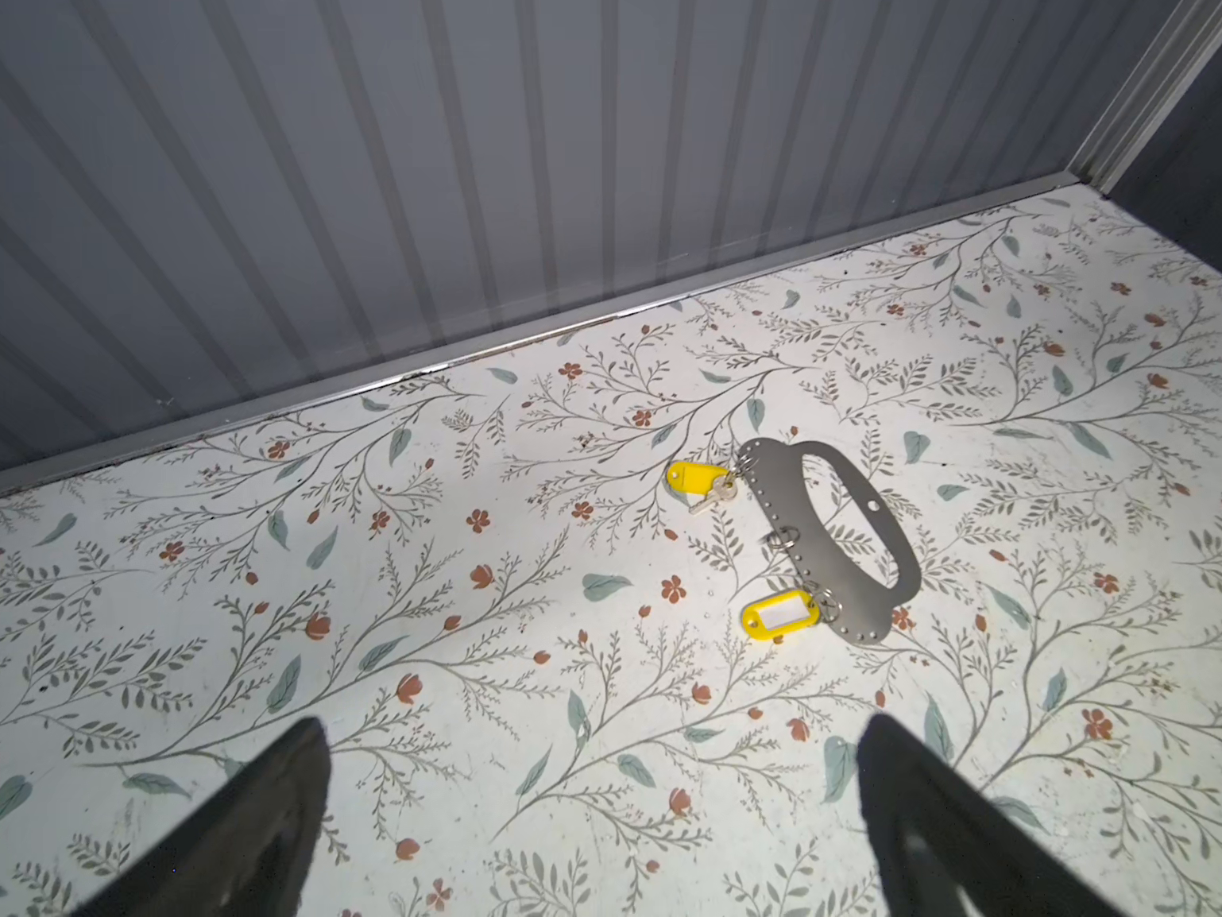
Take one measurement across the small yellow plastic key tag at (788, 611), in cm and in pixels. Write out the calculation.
Actual size ~ 4.9 cm
Opposite edges: (743, 627), (815, 602)
Size in the image = sqrt((815 - 743)**2 + (627 - 602)**2) = 76 px
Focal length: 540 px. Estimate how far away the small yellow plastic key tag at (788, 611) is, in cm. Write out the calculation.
Depth = focal length * actual size / size in the image = 540 * 4.9 / 76 = 34.8 cm
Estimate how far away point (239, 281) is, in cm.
40.0
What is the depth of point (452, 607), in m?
0.348
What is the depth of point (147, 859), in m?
0.065
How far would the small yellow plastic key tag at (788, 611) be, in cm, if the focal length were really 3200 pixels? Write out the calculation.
Depth = focal length * actual size / size in the image = 3200 * 4.9 / 76 = 206.3 cm
